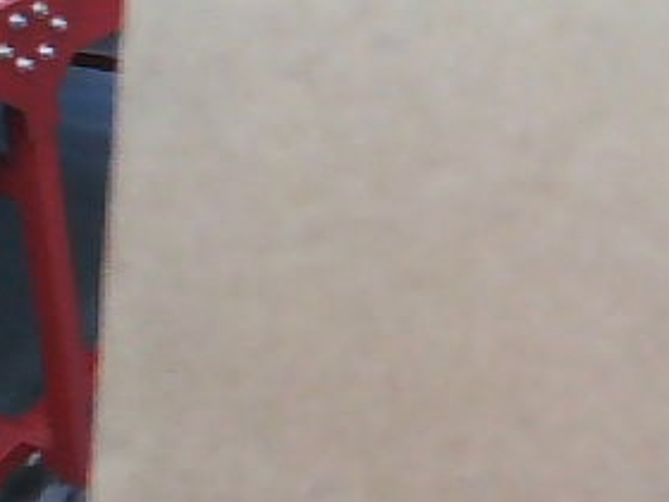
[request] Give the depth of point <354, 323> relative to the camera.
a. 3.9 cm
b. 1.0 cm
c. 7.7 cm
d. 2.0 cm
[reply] c. 7.7 cm
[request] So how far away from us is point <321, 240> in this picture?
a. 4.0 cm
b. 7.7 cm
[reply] b. 7.7 cm
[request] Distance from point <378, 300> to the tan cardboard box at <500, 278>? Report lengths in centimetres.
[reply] 0.8 cm
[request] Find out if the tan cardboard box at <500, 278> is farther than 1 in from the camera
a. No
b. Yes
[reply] b. Yes
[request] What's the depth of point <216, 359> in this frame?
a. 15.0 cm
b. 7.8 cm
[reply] b. 7.8 cm
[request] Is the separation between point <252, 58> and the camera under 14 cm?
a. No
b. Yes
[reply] b. Yes
